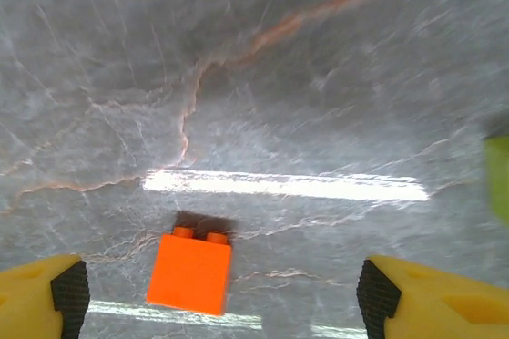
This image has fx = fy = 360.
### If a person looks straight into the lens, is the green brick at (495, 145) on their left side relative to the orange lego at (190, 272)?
yes

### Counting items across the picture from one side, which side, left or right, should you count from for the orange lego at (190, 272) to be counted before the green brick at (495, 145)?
left

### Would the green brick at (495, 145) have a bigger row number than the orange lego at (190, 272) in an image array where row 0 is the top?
no

